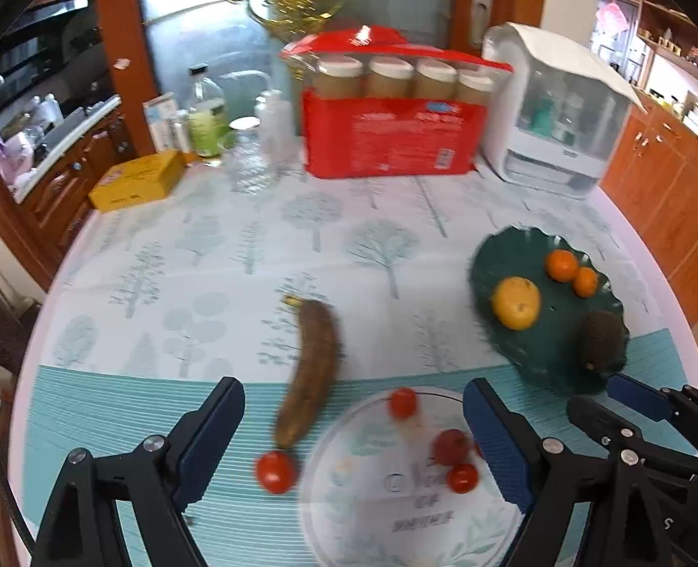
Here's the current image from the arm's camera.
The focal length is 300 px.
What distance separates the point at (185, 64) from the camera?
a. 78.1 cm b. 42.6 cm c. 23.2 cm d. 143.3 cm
b
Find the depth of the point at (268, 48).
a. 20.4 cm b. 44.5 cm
b
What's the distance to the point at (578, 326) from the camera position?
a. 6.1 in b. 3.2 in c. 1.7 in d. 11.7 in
d
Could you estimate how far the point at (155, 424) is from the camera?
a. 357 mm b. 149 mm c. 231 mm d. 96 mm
c
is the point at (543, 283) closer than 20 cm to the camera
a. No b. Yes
a
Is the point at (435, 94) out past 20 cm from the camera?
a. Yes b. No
a
